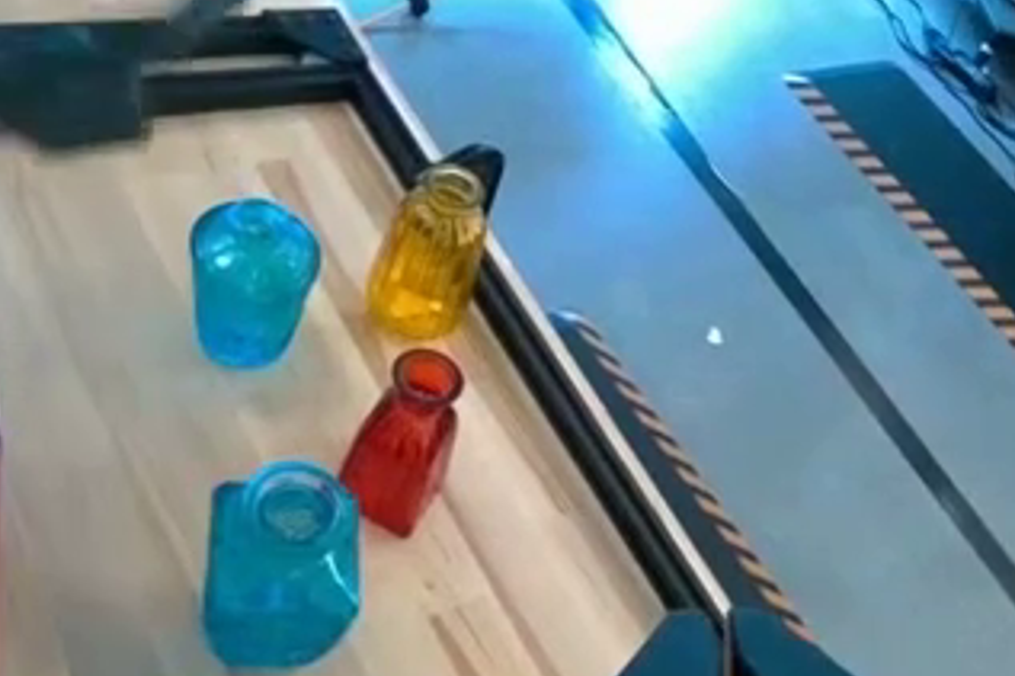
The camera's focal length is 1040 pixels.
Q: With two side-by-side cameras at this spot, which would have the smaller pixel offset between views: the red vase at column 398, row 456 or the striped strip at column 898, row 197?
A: The striped strip
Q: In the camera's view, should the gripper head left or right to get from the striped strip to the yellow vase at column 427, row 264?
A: Left
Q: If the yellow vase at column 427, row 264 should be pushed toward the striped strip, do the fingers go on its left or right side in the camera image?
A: Left
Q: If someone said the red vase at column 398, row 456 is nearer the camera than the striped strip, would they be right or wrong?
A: Right
